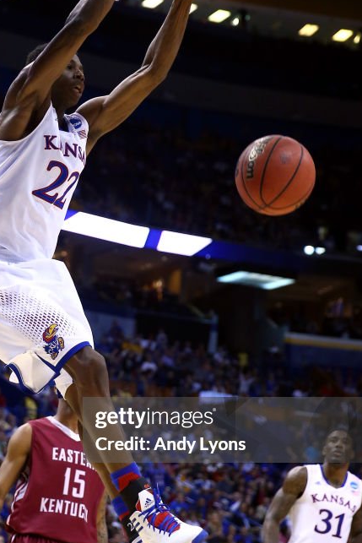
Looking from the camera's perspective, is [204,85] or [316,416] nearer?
[316,416]

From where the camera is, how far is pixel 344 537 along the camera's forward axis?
6580 mm

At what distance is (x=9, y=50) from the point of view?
23.3 m

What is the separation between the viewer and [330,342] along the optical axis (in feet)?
82.9

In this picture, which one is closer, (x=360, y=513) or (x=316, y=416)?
(x=360, y=513)

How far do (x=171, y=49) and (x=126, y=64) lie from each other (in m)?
19.5

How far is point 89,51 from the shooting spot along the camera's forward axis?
23523 mm

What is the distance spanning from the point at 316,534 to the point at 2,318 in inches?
135

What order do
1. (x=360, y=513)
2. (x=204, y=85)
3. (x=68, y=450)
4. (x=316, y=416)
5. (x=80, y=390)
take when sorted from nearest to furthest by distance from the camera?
(x=80, y=390) → (x=68, y=450) → (x=360, y=513) → (x=316, y=416) → (x=204, y=85)

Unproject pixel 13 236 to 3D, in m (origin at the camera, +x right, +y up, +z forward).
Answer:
(-0.68, 0.14, 4.13)

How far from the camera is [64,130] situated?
4.44 metres

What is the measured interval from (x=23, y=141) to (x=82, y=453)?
1.82 metres

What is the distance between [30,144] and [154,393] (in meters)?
16.2

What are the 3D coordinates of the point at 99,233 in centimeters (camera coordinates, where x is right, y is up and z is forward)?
(-179, 84, 2265)

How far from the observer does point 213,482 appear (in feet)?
56.2

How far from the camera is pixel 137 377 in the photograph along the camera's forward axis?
20346mm

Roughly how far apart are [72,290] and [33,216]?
0.36m

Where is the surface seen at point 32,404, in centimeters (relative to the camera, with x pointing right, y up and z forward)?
(-258, -232, 1776)

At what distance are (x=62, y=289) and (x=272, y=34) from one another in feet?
74.4

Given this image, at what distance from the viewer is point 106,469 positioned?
144 inches

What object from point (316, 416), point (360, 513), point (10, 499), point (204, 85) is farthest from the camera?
point (204, 85)

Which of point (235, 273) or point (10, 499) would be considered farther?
point (235, 273)

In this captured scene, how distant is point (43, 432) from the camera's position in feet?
16.9
